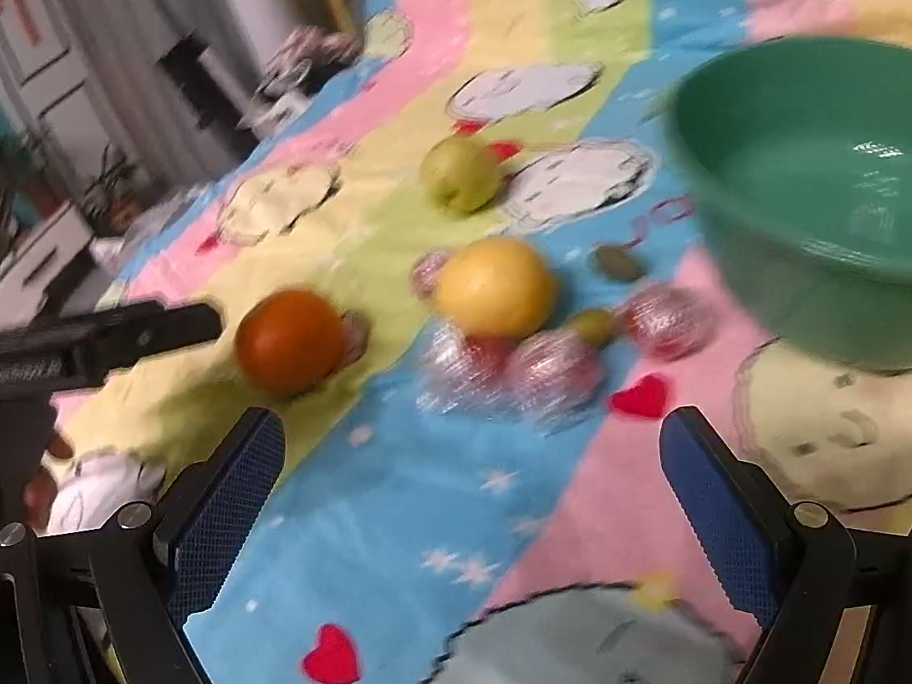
the green pear located at (462, 178) span across	5.3cm
proximity winner the green bowl located at (874, 196) vs the green pear located at (462, 178)	The green bowl
the large yellow citrus located at (498, 287) depth value	22.2cm
direct distance the green pear located at (462, 178)–the green bowl located at (874, 196)	26.5cm
